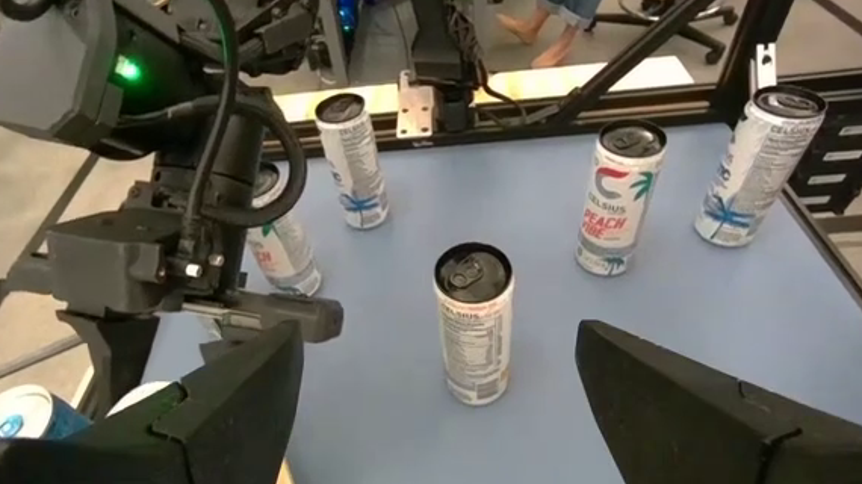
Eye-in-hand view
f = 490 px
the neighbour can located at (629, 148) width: 5.1 centimeters.
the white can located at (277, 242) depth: 48.0 centimeters.
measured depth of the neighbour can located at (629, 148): 40.6 centimeters.
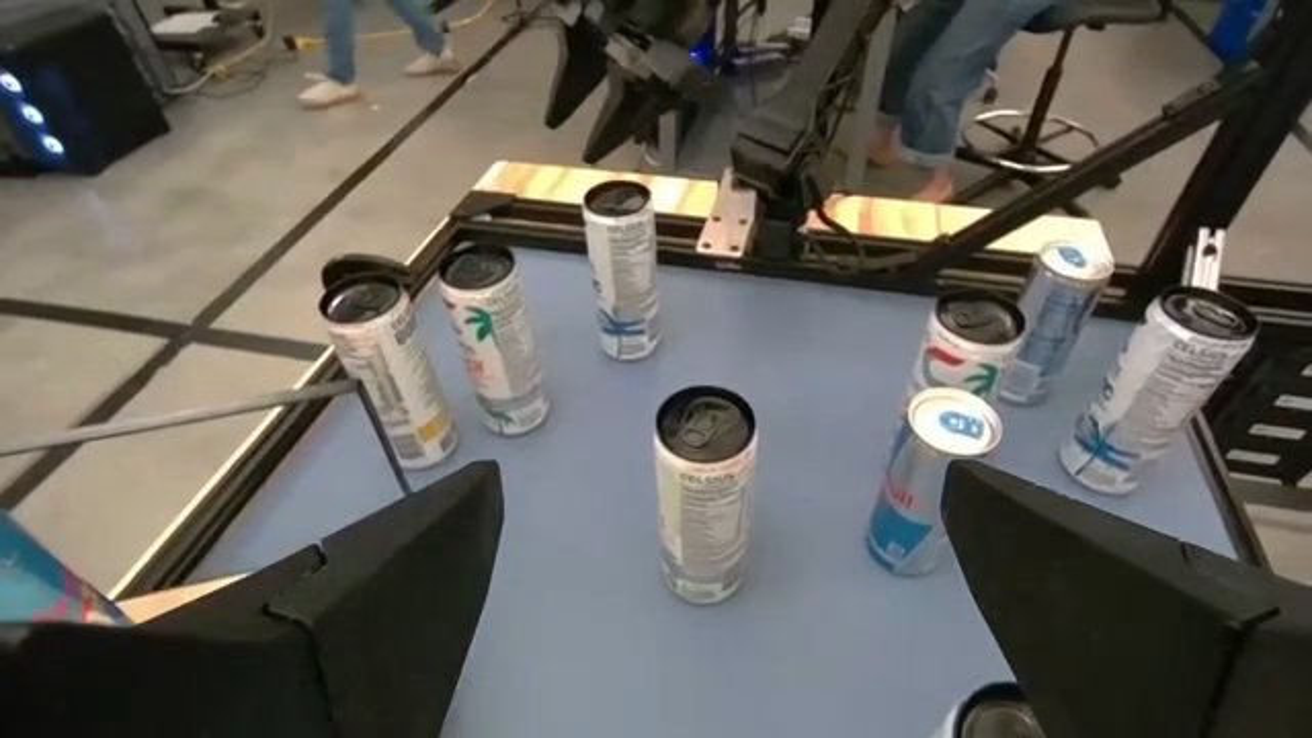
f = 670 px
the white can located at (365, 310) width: 4.8 centimeters.
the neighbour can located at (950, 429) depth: 37.2 centimeters.
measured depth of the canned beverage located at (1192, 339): 39.7 centimeters.
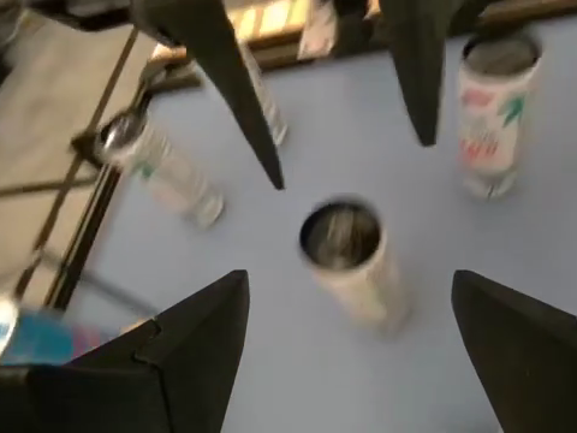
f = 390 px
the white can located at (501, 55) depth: 28.1 centimeters.
